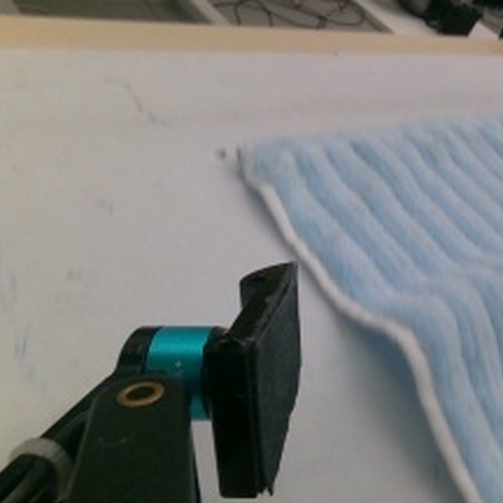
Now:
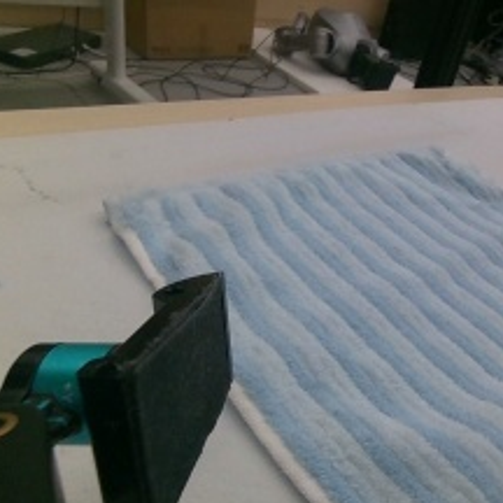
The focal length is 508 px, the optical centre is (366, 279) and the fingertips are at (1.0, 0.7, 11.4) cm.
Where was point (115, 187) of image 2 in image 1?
[223, 116]
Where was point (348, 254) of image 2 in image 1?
[491, 233]
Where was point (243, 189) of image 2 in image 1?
[374, 149]
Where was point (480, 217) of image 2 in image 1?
out of view
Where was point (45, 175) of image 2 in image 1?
[152, 95]
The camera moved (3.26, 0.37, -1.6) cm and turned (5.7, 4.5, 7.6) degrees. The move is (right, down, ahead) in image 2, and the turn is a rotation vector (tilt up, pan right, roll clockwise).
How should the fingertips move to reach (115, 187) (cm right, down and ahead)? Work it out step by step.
Match in image 1: (223, 116)
Lens distortion: small
With the camera's turn undone = (223, 116) rotated by (-5.7, -4.5, -7.6) degrees = (166, 189)
Parallax in x = 166 - 115 = 51 px
Pixels from centre = 166 - 366 = -200 px
Depth = (focal length · move right - pixels from centre · move ahead) / parallax = (508 · 3.26 - (-200) · (-1.6)) / 51 = (1656.08 - 320) / 51 = 1336.08 / 51 = 26.2 cm
Right of the camera = (x - centre x) · depth / focal length = (115 - 366) · 26.2 / 508 = -12.9 cm
Down from the camera = (y - centre y) · depth / focal length = (187 - 279) · 26.2 / 508 = -4.7 cm
From the fingertips = (right, down, depth) - fingertips = (-12.9, -4.7, 26.2) - (1.0, 0.7, 11.4) = (-13.9, -5.4, 14.8) cm
Between the fingers? no
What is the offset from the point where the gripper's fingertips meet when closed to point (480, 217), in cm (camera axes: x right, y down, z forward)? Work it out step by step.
Match in image 1: out of view, so can't triangulate
Depth by eye ≈ 33.8 cm
Right of the camera = (x - centre x) · depth / focal length = (480 - 366) · 33.8 / 508 = 7.6 cm
Down from the camera = (y - centre y) · depth / focal length = (217 - 279) · 33.8 / 508 = -4.1 cm
From the fingertips = (right, down, depth) - fingertips = (7.6, -4.1, 33.8) - (1.0, 0.7, 11.4) = (6.6, -4.8, 22.4) cm
Between the fingers? no
